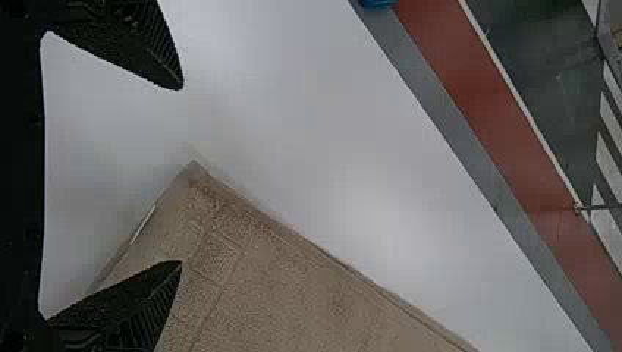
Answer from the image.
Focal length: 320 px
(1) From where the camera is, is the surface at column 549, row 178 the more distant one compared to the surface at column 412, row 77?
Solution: yes
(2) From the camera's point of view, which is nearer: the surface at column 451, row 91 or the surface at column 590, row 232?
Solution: It's the surface at column 451, row 91.
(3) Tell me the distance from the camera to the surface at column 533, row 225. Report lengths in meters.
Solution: 2.35 metres from the camera.
